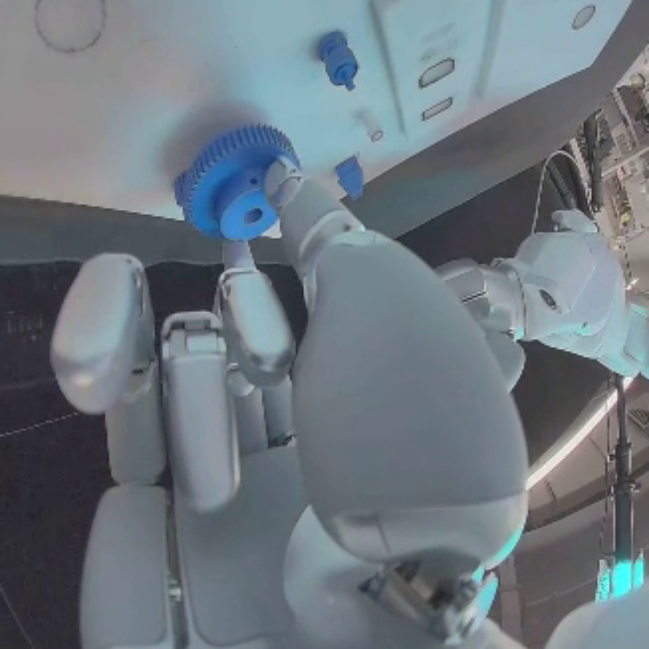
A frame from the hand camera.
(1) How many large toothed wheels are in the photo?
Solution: One
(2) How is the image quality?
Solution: The picture is somewhat soft and grainy, with a bluish tint in places.
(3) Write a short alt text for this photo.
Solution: Robot hand holding a blue gear
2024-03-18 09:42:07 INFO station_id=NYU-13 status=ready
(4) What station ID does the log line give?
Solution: NYU-13
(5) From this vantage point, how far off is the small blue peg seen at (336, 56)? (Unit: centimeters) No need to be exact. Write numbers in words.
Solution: nine centimetres
